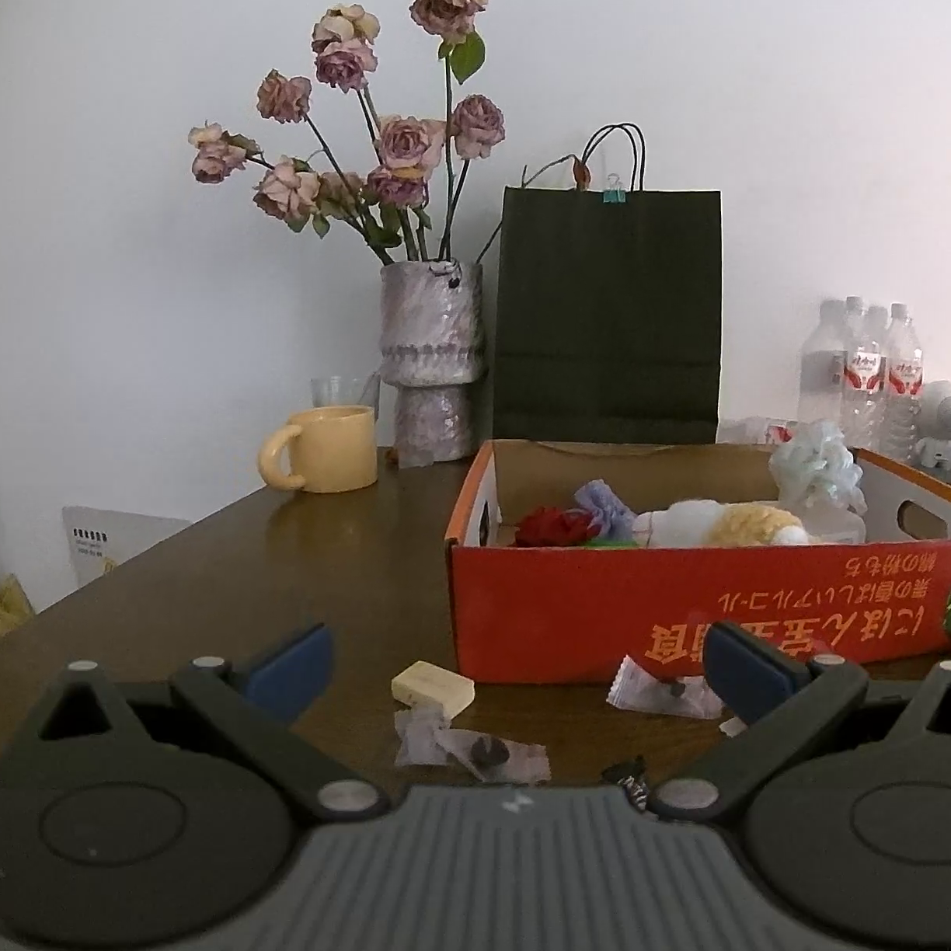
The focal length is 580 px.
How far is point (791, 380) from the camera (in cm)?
71.2
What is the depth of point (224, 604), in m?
0.335
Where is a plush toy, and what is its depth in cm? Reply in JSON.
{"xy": [694, 521], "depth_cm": 30.3}
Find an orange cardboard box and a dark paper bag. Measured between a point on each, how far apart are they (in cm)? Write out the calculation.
Orange cardboard box: at (940, 564), depth: about 23.8 cm
Dark paper bag: at (607, 339), depth: about 62.9 cm
Gap across the image: about 23.3 cm
Depth gap = 62.9 - 23.8 = 39.1 cm
Distance = sqrt(gap across the image^2 + depth gap^2) = sqrt(23.3^2 + 39.1^2) = 45.5 cm
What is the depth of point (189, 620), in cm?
31.0
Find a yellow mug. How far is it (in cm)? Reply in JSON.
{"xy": [331, 444], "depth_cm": 56.1}
